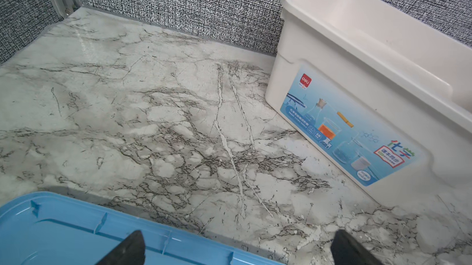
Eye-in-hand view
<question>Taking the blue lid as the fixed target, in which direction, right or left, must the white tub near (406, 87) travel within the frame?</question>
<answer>left</answer>
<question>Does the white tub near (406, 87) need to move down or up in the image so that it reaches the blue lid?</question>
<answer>down</answer>
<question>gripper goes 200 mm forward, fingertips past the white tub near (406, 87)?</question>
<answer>yep</answer>
